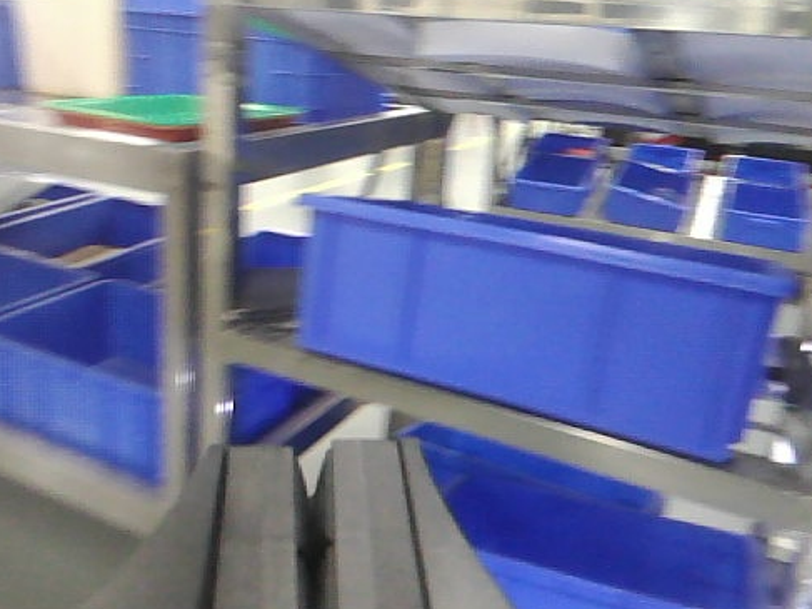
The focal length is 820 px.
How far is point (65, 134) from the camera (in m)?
1.024
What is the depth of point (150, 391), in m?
1.131
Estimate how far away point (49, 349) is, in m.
1.460
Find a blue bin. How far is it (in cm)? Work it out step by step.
Position in the image: (617, 334)
Edge pixels: (304, 279), (763, 365)
Apparent size = sqrt((763 - 304)^2 + (365 - 279)^2) = 467 px
Physical size: about 44.6 cm
Distance from the camera = focal length * physical size / apparent size = 820 * 44.6 / 467 = 78.3 cm
